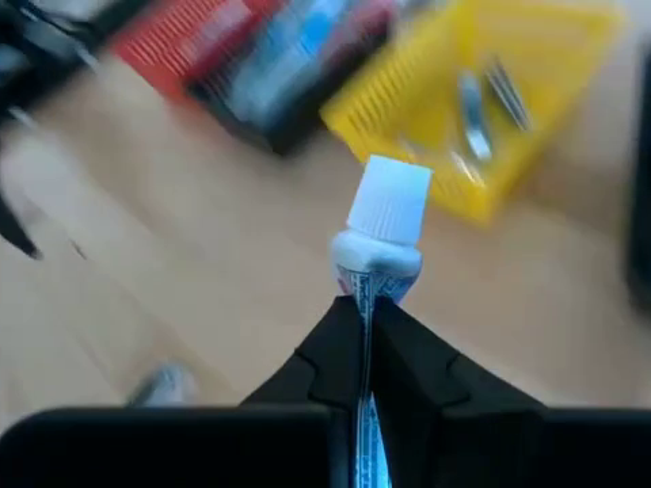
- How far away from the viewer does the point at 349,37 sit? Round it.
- 0.33 metres.
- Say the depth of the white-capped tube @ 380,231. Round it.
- 0.11 metres.
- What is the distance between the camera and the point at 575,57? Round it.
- 0.28 metres.
